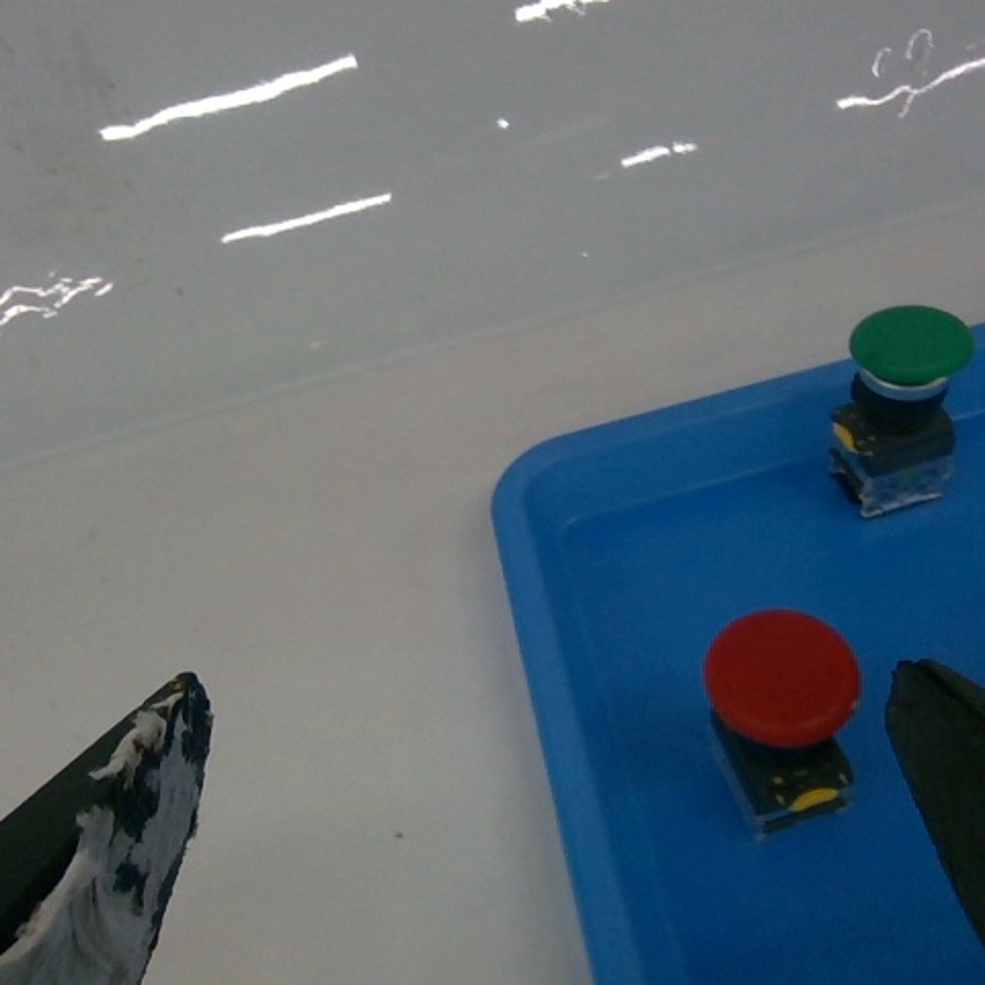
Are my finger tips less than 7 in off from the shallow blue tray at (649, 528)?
no

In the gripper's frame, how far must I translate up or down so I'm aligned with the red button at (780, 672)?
2.8 in down

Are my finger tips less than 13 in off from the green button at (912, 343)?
yes

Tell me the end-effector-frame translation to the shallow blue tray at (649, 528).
2.4 in to the right, then 4.4 in down, then 8.6 in forward

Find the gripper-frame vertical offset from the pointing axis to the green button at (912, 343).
0.9 in down

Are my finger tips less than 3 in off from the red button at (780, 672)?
no

